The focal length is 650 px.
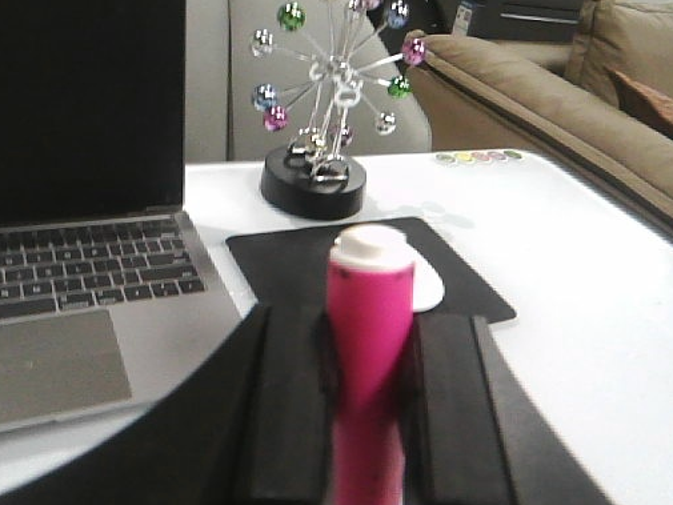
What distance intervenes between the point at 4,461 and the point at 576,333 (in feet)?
1.383

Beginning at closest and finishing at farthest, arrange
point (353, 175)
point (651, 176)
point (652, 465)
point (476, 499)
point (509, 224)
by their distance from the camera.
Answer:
1. point (476, 499)
2. point (652, 465)
3. point (353, 175)
4. point (509, 224)
5. point (651, 176)

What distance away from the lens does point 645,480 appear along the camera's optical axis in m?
0.430

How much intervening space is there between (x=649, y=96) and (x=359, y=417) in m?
1.412

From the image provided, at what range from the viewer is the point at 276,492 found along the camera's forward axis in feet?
0.253

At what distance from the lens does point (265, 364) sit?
0.327 feet

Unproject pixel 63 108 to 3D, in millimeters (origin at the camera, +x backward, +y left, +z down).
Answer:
(-500, 205, -109)

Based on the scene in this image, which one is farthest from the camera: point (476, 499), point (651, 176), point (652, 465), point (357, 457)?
point (651, 176)

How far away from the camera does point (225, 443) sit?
8.1cm

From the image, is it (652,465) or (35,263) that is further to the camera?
(35,263)

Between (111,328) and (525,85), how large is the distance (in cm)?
118.8

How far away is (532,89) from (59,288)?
117.2 cm

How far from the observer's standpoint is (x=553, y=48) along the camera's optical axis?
71.69 inches

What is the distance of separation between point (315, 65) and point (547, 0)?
1439 mm

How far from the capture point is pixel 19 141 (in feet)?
1.634

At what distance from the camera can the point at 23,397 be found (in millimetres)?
387

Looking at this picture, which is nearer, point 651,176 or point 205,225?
point 205,225

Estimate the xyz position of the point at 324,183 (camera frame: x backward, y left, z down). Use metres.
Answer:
(-0.621, 0.011, -0.066)

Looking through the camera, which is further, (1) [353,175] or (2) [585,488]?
(1) [353,175]

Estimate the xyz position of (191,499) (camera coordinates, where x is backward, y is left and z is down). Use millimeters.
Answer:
(-70, 15, 25)

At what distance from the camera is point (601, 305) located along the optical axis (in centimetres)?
59.0

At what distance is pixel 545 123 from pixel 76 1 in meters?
1.054

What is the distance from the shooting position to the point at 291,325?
4.34 inches
